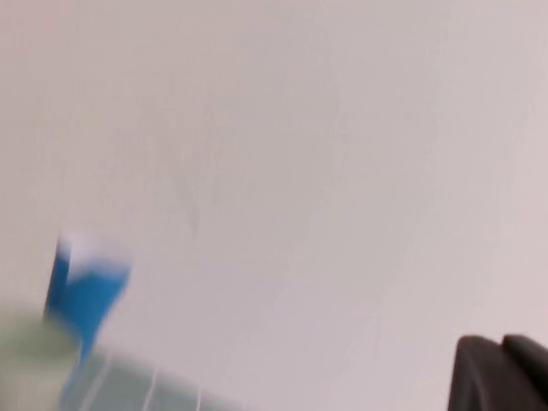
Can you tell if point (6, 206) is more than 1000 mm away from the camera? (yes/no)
No.

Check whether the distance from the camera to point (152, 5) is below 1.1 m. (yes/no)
Yes.

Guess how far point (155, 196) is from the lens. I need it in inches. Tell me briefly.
From where the picture was taken, point (155, 196) is about 22.0 in away.

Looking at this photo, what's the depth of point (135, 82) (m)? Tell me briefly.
The z-distance from the camera to point (135, 82) is 0.536 m.

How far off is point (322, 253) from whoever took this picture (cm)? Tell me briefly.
The distance from the camera to point (322, 253) is 57.2 cm.

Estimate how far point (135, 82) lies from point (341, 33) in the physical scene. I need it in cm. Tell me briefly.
The vector from point (341, 33) to point (135, 82) has a length of 18.9 cm.

